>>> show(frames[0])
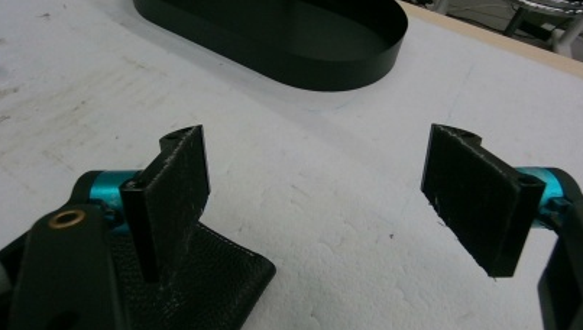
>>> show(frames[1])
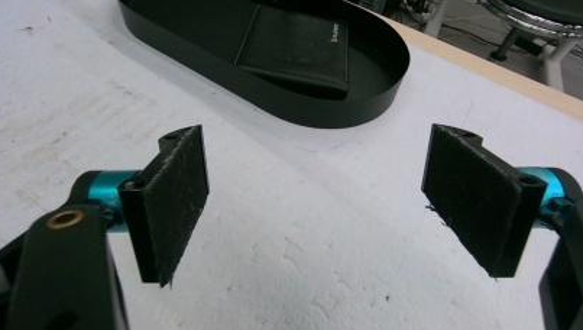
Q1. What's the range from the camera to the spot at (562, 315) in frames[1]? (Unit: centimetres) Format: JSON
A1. {"result_cm": 6.5}

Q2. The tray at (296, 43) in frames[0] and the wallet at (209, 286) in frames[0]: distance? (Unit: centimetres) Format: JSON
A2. {"result_cm": 23.4}

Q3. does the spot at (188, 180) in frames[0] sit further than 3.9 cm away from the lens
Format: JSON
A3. {"result": true}

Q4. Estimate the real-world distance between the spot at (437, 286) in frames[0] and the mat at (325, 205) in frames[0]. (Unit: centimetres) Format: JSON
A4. {"result_cm": 7.4}

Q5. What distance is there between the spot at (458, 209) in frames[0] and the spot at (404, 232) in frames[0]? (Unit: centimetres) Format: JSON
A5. {"result_cm": 9.6}

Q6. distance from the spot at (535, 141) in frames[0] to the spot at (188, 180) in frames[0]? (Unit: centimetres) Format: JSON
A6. {"result_cm": 26.1}

